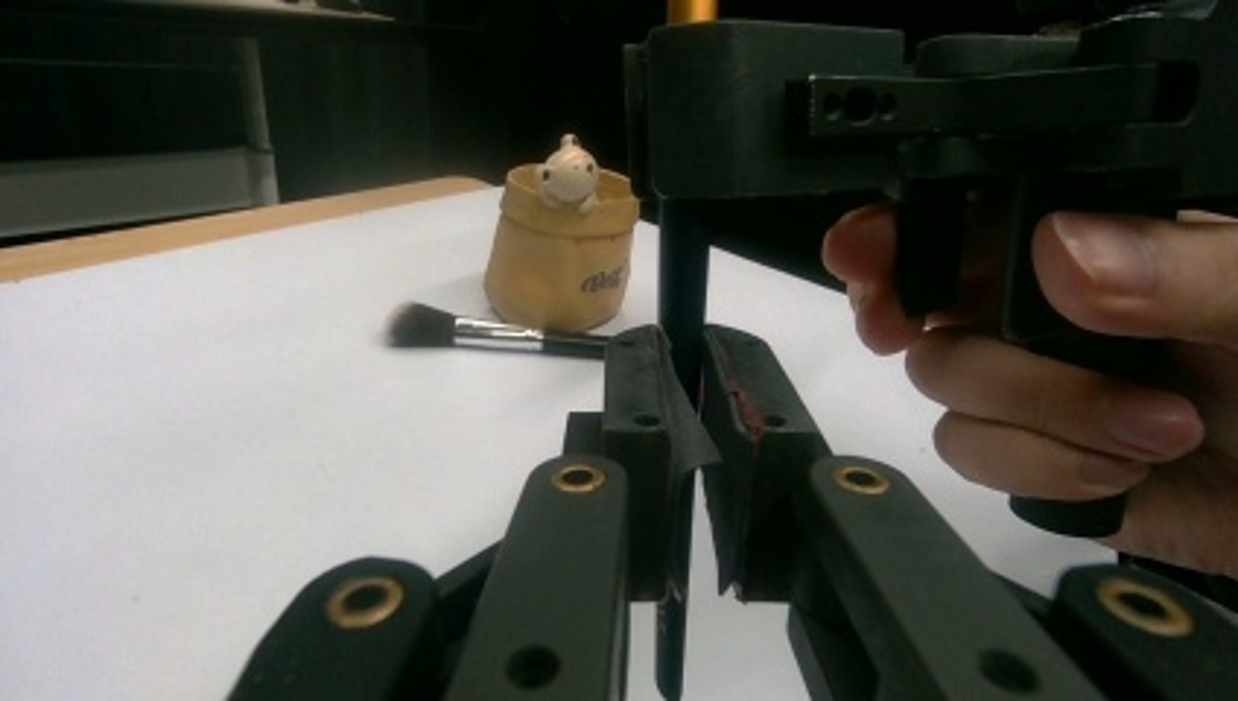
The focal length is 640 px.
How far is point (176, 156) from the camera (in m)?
1.49
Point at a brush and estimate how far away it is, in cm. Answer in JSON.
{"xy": [427, 328], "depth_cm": 32.2}
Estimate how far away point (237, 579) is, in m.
0.20
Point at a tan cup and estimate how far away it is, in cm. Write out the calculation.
Location: (562, 255)
Edges: (495, 236), (630, 259)
Span in pixels = √((630 - 495)² + (259 - 236)²) = 137 px
Physical span ≈ 7.6 cm
Depth = focal length · physical span / span in pixels = 640 · 7.6 / 137 = 35.5 cm
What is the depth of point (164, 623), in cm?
18.1
